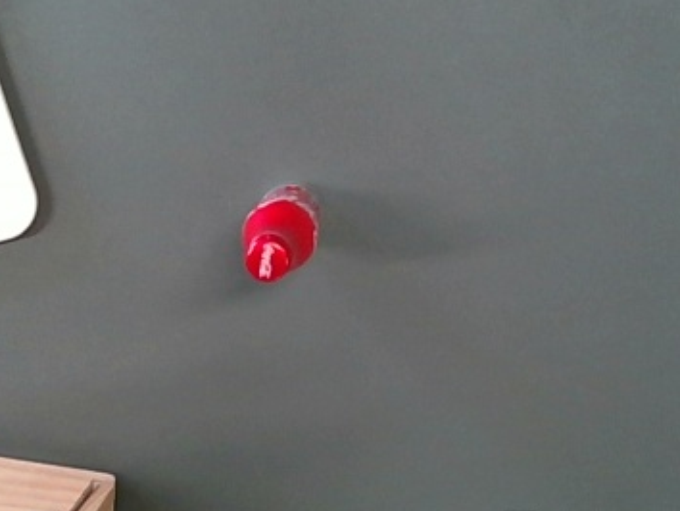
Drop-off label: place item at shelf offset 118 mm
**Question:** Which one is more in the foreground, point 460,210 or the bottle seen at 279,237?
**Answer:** the bottle seen at 279,237

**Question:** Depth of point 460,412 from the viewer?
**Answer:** about 65.0 cm

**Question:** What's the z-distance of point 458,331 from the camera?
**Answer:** about 63.5 cm

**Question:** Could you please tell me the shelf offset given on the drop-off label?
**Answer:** It is 118 mm.

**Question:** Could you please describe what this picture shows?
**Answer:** A red-capped bottle stands on a plain grey surface, seen from above, with part of a white object at the left edge and the corner of a wooden item at the lower left.

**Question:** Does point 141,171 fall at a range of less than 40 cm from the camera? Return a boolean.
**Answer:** false

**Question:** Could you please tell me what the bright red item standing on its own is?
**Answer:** It appears to be a bottle with a red cap.

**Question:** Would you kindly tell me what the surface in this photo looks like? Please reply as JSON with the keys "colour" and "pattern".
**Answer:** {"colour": "grey", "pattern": "plain"}

